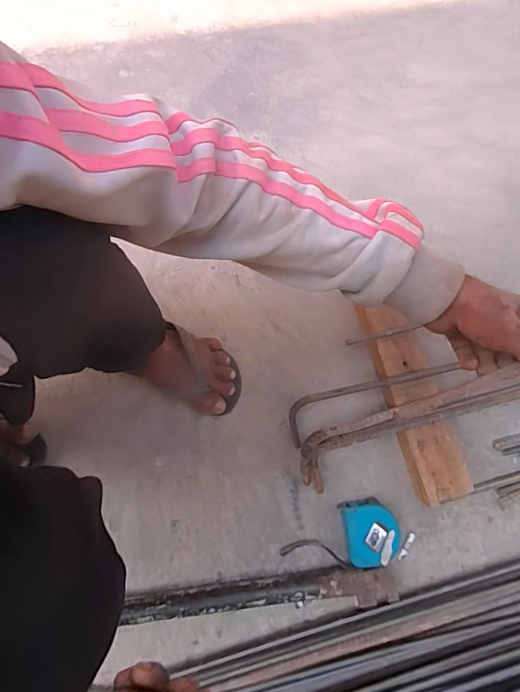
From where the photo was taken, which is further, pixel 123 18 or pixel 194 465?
pixel 123 18

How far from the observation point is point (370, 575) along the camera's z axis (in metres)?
0.619

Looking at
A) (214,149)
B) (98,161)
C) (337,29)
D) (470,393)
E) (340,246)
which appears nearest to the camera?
(98,161)

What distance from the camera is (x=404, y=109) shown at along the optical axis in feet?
2.396

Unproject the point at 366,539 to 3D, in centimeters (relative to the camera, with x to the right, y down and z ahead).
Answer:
(15.5, 26.0, 61.0)

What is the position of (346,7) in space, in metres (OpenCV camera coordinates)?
(0.203, -0.788, 0.790)

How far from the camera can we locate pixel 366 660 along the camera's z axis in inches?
23.99

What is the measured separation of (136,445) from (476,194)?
2.464 feet

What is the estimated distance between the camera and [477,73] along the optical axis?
741 mm

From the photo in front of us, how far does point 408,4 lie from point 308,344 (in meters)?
0.821

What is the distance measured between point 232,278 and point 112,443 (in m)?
0.324

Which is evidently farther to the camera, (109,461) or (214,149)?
(109,461)

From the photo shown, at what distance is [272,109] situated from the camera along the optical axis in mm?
753

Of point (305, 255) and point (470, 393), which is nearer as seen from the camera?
point (305, 255)

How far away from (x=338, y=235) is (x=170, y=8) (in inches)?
33.68

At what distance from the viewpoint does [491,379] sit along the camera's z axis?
1.989ft

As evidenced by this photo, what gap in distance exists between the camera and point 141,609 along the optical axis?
0.617 m

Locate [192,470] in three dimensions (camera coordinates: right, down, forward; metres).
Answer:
(-0.098, 0.178, 0.659)

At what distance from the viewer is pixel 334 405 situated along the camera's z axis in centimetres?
68.5

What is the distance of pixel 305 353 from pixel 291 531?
0.873ft

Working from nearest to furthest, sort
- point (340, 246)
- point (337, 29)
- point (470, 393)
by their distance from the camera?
point (340, 246)
point (470, 393)
point (337, 29)

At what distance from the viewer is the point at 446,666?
0.592 m

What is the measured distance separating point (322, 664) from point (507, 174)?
85.6 cm
